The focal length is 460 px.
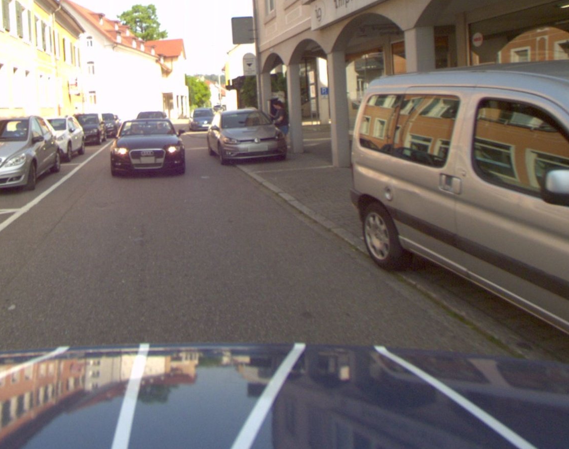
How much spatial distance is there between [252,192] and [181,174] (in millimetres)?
2855

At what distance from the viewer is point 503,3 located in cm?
968

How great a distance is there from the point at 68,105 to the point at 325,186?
25573 millimetres

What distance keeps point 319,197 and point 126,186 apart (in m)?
4.08

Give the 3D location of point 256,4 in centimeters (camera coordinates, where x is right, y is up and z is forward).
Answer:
(-90, 794, 1614)

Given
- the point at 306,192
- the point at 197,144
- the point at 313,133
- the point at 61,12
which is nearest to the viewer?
the point at 306,192

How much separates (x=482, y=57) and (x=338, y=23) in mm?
3791

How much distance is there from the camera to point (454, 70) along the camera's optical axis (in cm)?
1338

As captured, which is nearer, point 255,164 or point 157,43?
point 255,164

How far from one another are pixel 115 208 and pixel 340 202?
12.3 ft

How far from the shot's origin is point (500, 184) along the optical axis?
363 cm

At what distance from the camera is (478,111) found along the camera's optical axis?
3459mm

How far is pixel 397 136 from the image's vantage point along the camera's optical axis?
13.9 feet

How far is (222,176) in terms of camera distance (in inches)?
448

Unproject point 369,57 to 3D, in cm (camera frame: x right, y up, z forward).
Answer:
(268, 542, 1564)

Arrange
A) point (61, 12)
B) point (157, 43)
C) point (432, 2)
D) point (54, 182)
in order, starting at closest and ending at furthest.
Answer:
1. point (432, 2)
2. point (54, 182)
3. point (61, 12)
4. point (157, 43)

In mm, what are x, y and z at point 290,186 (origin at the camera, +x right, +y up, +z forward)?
(40, 748, 9621)

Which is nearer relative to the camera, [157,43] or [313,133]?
[313,133]

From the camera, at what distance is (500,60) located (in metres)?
11.5

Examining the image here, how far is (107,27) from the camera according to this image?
150 ft

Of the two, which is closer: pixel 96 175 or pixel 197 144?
pixel 96 175

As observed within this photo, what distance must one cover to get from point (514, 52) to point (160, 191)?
8350 mm

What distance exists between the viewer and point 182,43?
6775 cm
